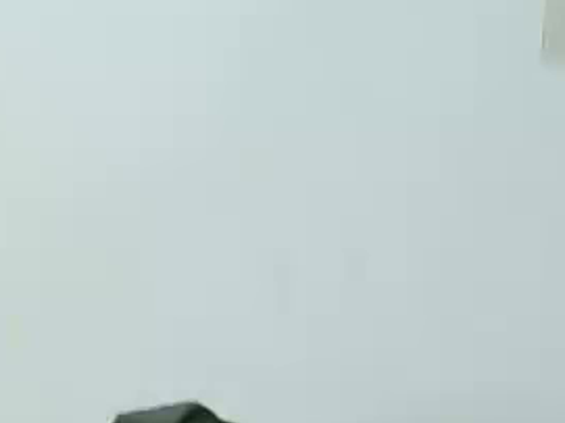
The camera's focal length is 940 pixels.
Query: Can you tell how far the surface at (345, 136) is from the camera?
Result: 0.552 m
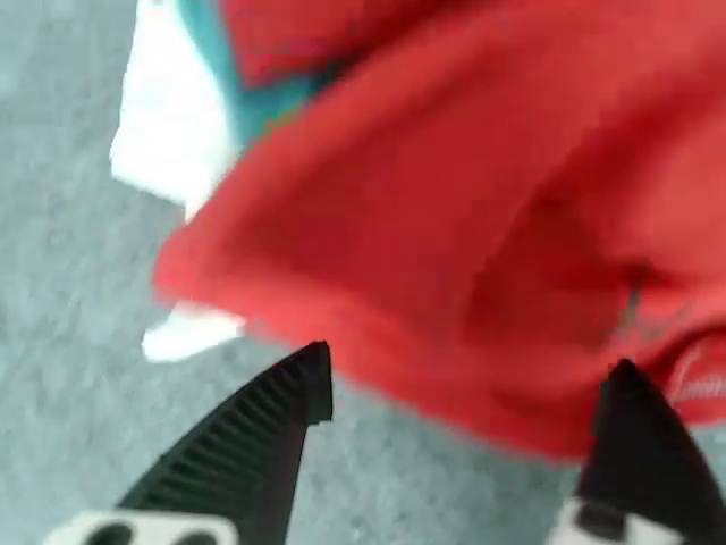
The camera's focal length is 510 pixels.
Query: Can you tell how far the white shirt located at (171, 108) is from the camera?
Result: 0.183 m
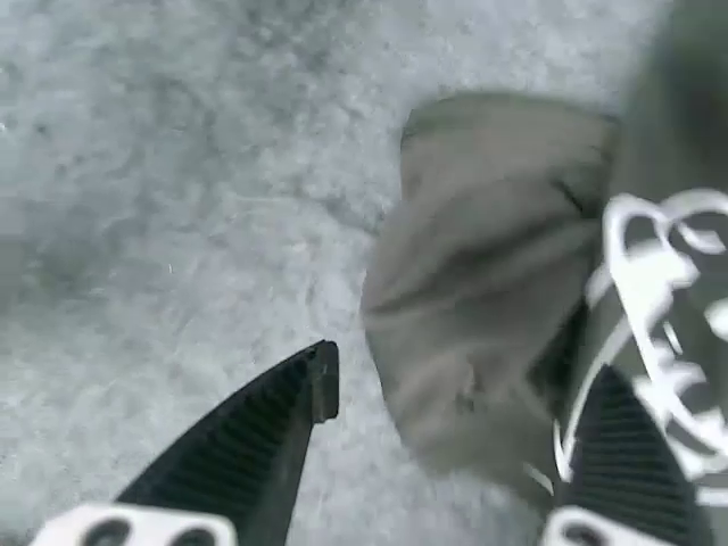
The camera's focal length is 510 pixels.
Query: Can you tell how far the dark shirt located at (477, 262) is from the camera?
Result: 0.208 m
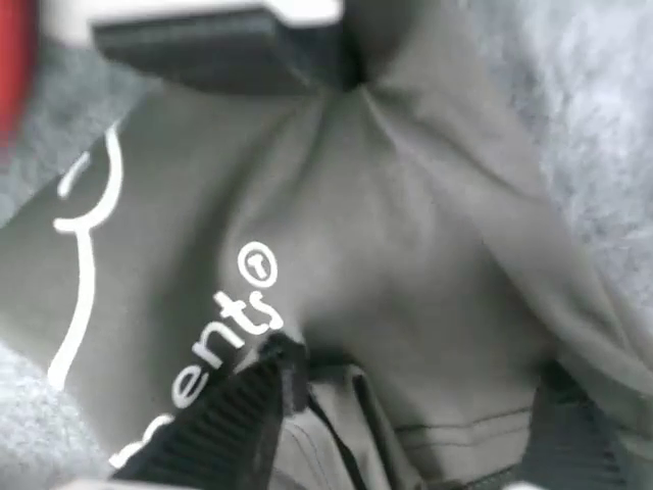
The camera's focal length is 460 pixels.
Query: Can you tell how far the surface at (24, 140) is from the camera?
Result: 0.126 m
